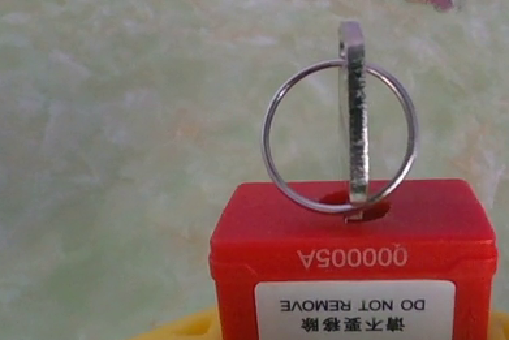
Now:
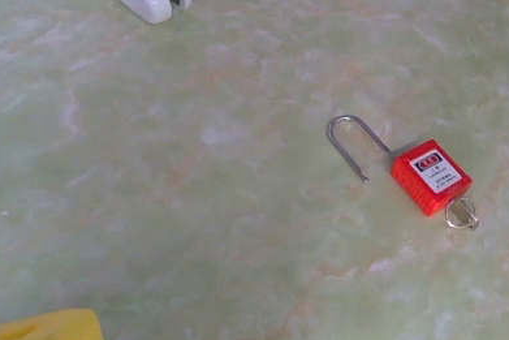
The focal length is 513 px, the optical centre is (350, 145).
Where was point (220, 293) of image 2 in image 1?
out of view
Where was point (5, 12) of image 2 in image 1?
out of view
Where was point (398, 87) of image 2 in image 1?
[255, 157]
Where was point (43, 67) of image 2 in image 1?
out of view
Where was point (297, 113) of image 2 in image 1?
[94, 201]
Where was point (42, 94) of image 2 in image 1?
out of view
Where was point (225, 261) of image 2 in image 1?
out of view
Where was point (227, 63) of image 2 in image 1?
out of view
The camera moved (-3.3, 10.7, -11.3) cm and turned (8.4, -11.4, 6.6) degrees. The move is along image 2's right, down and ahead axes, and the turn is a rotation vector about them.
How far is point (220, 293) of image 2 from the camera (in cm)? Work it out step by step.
In image 1: out of view, so can't triangulate
Depth ≈ 30.4 cm
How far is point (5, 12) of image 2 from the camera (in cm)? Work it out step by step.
In image 1: out of view, so can't triangulate
Depth ≈ 39.5 cm
